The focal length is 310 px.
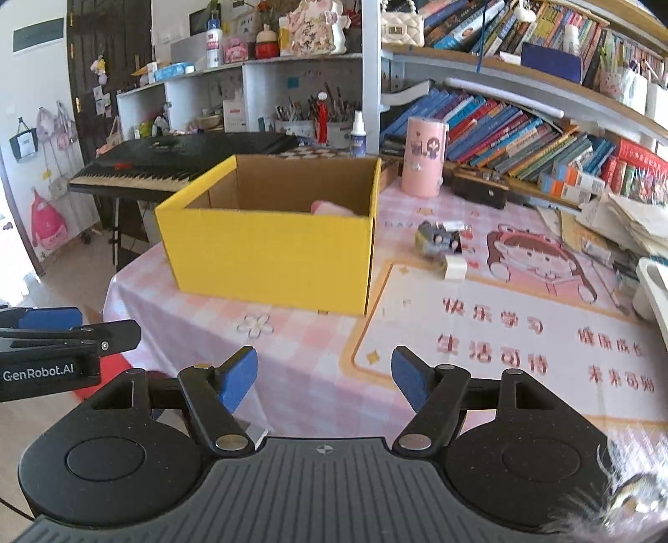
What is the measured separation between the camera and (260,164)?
1.541ft

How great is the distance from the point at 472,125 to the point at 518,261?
0.418m

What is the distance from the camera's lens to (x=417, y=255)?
1.428 feet

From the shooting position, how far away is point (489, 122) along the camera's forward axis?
62.2cm

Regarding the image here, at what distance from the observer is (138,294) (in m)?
0.373

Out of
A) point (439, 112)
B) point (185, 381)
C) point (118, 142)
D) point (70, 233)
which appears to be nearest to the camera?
point (185, 381)

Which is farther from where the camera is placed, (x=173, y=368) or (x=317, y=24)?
(x=317, y=24)

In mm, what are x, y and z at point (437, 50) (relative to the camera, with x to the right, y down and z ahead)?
(257, -507, 526)

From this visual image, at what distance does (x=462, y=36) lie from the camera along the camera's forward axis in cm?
51.8

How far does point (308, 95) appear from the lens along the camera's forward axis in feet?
3.175

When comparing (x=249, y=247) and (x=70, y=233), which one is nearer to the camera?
(x=249, y=247)

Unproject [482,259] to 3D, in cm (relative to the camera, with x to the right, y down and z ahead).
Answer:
(24.4, -2.8, 43.1)

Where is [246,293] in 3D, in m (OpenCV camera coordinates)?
(-0.087, 0.018, 0.351)

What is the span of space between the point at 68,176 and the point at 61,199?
0.597ft

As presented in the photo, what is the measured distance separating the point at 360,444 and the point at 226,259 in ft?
0.968

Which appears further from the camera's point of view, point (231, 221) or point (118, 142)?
point (118, 142)

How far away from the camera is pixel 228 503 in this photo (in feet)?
0.128

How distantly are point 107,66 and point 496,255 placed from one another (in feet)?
7.160

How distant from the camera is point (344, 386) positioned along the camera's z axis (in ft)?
0.886

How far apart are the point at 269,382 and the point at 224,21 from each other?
51.84 inches

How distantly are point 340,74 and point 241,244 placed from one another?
87.1cm

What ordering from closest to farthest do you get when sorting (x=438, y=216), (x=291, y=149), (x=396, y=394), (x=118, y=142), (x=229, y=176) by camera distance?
(x=396, y=394), (x=229, y=176), (x=438, y=216), (x=291, y=149), (x=118, y=142)

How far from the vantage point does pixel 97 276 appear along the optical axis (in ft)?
5.388
